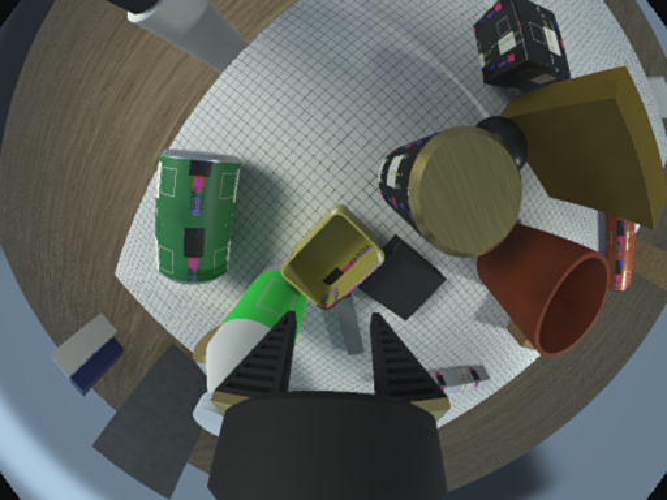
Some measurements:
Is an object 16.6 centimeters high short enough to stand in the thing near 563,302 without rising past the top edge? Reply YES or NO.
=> NO
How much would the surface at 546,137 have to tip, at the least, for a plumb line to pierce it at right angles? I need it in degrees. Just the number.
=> 90
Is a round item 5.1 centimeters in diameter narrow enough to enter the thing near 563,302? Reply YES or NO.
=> YES
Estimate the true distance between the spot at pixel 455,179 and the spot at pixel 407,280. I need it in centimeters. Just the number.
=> 13.5
